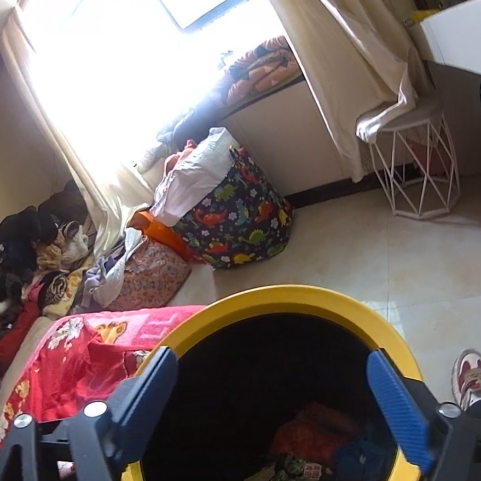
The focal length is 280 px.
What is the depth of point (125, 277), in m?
1.389
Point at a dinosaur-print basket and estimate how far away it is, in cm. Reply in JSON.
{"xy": [242, 223], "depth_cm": 123.7}
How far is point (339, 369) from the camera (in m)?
0.280
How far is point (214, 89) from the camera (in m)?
1.207
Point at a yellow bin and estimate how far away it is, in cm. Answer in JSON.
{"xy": [263, 352], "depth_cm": 30.8}
